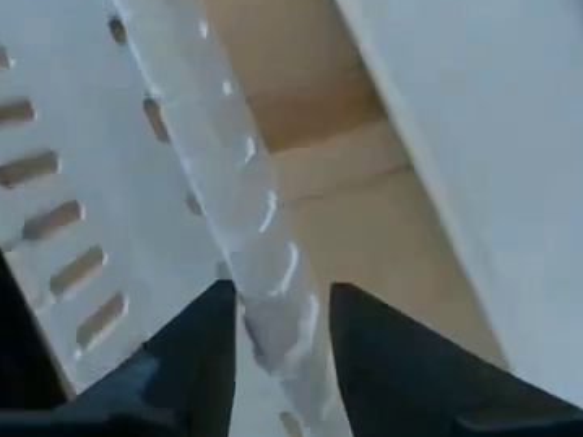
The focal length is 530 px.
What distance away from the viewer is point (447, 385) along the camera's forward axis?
6.6 centimetres

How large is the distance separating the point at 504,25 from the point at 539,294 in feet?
0.256

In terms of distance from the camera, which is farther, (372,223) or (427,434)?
(372,223)

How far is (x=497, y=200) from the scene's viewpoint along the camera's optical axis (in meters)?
0.158

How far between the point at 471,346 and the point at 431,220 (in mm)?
42

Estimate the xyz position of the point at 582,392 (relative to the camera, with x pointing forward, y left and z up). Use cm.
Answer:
(16.8, -8.7, -5.2)

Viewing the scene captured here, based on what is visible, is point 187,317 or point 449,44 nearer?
point 187,317

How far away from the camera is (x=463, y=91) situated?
0.489ft

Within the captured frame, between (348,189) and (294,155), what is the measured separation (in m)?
0.020

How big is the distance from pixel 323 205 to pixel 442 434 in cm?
10.7

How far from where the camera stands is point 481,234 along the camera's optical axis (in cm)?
16.2

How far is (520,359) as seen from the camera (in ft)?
0.551

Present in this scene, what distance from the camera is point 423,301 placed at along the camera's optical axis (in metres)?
0.171

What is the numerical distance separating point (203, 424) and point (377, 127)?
0.359ft

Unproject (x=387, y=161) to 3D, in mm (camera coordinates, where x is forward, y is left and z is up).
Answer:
(158, -28, 17)

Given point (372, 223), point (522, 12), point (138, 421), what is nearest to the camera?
point (138, 421)

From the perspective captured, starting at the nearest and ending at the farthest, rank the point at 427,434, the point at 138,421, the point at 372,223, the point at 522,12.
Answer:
the point at 138,421
the point at 427,434
the point at 522,12
the point at 372,223

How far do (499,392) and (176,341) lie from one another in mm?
42

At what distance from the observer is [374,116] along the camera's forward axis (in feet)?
0.501

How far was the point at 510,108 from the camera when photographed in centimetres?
14.9

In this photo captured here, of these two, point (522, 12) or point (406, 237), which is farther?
point (406, 237)

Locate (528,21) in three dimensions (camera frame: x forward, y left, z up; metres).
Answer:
(0.141, -0.061, 0.051)

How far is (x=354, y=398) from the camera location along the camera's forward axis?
92mm
